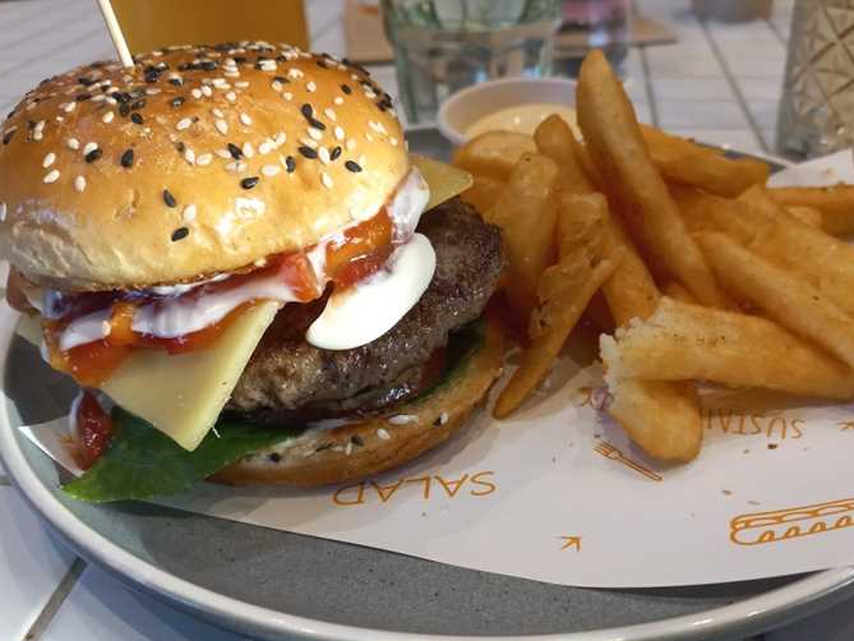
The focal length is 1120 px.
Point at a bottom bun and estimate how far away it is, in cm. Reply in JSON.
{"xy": [377, 430], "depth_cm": 27.7}
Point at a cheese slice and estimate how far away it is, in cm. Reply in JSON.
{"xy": [220, 363], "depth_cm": 26.1}
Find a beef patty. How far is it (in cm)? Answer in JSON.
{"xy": [384, 356], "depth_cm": 27.5}
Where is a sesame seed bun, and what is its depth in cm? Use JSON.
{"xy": [187, 165], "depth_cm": 26.1}
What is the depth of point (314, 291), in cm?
27.1
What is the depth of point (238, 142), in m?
0.267
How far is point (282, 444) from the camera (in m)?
0.275
